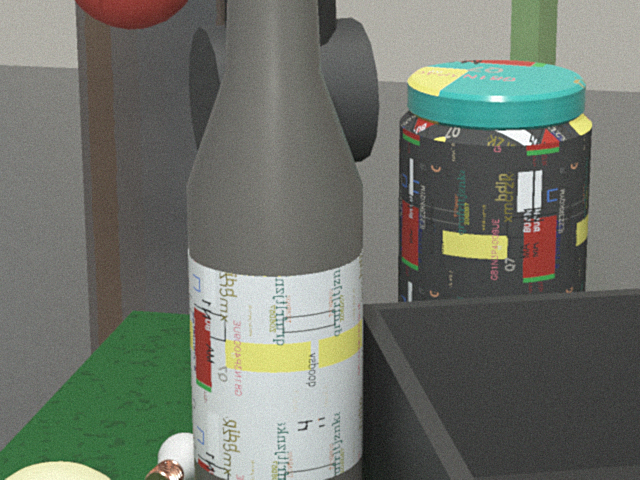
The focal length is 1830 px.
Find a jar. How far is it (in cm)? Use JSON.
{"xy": [493, 181], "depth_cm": 76.4}
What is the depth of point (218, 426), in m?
0.624
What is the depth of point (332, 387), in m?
0.619
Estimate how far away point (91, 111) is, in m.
2.459
